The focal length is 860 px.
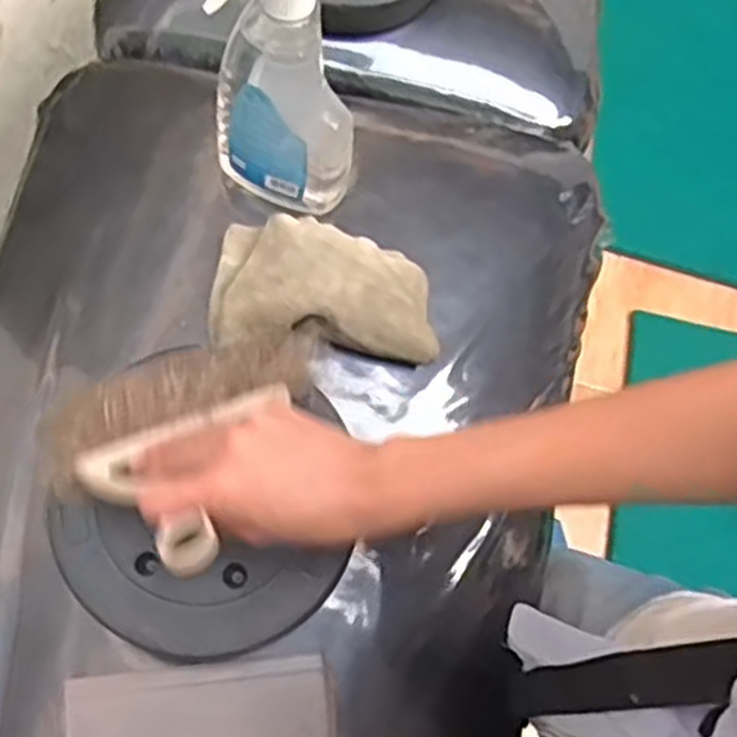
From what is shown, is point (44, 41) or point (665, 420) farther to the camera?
point (44, 41)

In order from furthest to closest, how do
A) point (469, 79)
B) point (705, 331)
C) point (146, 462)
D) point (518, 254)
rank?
point (705, 331) > point (469, 79) > point (518, 254) > point (146, 462)

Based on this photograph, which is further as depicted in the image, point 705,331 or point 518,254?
point 705,331

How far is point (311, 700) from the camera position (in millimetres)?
525

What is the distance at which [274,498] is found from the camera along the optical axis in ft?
1.363

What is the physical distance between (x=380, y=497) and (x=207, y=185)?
31.4 cm

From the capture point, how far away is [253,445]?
421mm

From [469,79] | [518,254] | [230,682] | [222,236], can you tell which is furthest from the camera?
[469,79]

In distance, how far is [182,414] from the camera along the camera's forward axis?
1.624 feet

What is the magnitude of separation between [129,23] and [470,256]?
39.5cm

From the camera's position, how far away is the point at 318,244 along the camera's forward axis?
563 millimetres

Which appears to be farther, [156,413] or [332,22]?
[332,22]

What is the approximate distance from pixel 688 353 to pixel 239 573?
40.36 inches

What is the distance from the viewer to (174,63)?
722mm

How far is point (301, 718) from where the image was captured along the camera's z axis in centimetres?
51.9

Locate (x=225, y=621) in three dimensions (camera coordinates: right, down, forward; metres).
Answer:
(-0.085, 0.149, 0.503)

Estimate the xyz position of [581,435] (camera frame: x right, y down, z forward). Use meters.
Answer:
(0.095, 0.030, 0.396)

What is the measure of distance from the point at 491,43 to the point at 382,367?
1.180 feet

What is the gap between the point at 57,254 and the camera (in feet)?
2.055

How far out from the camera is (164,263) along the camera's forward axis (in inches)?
24.30

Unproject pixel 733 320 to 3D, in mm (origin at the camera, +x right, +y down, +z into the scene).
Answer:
(580, -77, 1428)

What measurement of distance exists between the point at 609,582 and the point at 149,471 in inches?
14.57

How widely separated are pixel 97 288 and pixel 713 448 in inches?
16.86
